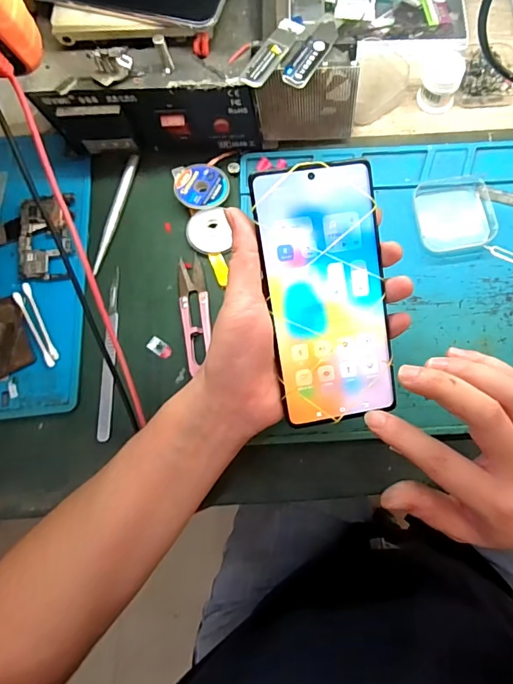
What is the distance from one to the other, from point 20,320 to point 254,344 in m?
0.221

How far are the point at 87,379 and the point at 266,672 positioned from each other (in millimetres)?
237

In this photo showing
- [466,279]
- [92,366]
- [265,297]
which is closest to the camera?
[265,297]

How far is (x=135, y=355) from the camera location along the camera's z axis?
0.368 meters

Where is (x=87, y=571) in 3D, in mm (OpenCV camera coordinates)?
(-95, 132, 296)

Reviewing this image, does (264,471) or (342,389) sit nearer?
(342,389)

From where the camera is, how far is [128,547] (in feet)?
0.994

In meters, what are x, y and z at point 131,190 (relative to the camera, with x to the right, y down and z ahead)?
(-0.108, -0.136, 0.398)

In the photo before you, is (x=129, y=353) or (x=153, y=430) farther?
(x=129, y=353)

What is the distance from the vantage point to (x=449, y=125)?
366mm

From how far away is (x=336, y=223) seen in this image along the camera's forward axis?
0.846 feet

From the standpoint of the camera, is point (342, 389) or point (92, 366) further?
point (92, 366)

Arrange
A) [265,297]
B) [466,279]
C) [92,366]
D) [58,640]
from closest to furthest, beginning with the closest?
[265,297]
[58,640]
[466,279]
[92,366]

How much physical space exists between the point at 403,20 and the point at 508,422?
1.312 feet

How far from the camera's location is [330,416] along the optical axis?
29.2cm

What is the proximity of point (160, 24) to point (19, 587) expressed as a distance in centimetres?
37.1

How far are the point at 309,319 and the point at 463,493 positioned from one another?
0.432 ft

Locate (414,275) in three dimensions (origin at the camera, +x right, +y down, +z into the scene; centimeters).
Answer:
(13.2, -5.6, 34.5)

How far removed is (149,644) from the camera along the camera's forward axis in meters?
1.075

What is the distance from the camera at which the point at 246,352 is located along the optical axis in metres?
0.266

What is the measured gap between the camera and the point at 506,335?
1.055 ft

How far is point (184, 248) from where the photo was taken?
38.1cm

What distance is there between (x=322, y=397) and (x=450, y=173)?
0.758ft
